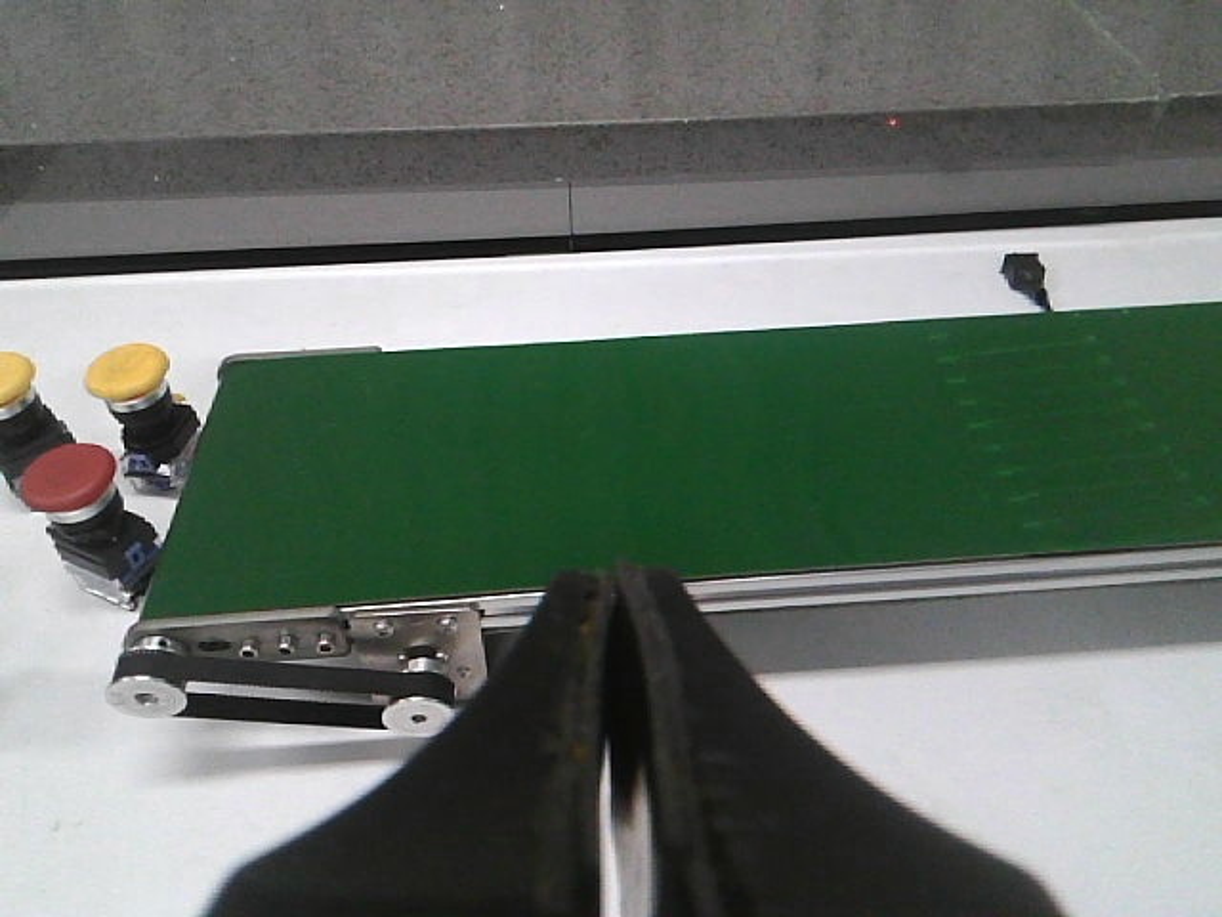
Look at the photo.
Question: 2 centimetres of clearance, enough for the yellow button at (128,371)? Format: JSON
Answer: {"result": false}

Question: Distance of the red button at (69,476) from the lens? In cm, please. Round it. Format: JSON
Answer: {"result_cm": 40}

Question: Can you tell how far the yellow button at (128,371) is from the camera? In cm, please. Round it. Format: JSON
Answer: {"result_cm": 45}

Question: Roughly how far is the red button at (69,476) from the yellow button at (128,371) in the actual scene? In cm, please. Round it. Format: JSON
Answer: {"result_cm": 7}

